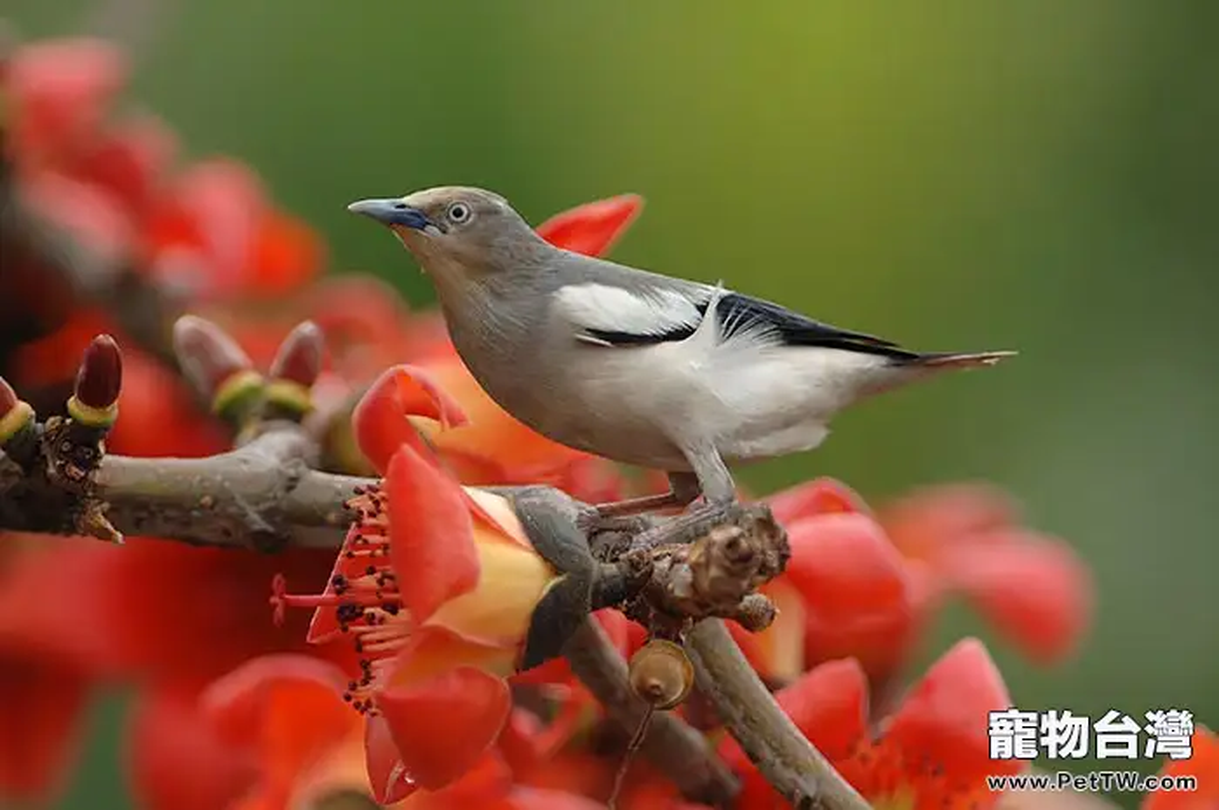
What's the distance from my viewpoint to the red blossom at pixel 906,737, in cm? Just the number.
79.2
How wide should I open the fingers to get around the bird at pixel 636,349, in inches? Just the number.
2.6
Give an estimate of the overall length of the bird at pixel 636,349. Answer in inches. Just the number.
7.1
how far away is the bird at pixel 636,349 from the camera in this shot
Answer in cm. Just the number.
71.4
